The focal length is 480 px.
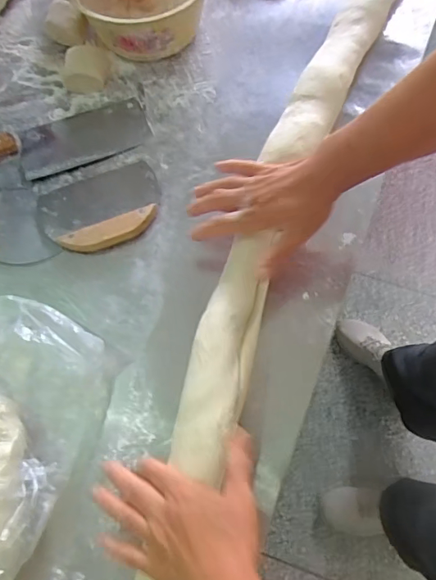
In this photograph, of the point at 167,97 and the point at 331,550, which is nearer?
the point at 167,97

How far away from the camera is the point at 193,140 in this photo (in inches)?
25.74

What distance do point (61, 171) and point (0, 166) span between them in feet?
0.28

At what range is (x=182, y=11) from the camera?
62.6 centimetres

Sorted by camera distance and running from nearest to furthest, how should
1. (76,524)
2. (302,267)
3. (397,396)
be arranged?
1. (76,524)
2. (302,267)
3. (397,396)

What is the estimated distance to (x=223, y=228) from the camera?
532 millimetres

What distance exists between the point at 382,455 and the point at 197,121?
3.131ft

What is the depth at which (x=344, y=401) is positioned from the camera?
1272mm

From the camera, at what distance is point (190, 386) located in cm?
48.4

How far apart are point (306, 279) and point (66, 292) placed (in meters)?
0.29

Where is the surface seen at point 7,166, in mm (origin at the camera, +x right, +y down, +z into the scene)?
(-283, -166, 655)

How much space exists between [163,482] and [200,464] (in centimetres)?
3.7

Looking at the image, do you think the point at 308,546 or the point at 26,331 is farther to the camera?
the point at 308,546

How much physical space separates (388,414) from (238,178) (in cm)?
93.7

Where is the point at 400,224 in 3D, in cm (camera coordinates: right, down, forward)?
(53.2, -18.9, 140.6)

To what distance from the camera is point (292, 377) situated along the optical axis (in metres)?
0.55

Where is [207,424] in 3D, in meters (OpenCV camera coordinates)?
(-0.010, 0.130, 0.464)

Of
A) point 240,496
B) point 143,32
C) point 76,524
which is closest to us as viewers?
point 240,496

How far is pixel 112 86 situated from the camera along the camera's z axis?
0.70 meters

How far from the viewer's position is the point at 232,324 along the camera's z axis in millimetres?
505

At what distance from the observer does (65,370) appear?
0.54 m

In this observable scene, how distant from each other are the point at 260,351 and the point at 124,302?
0.17 m
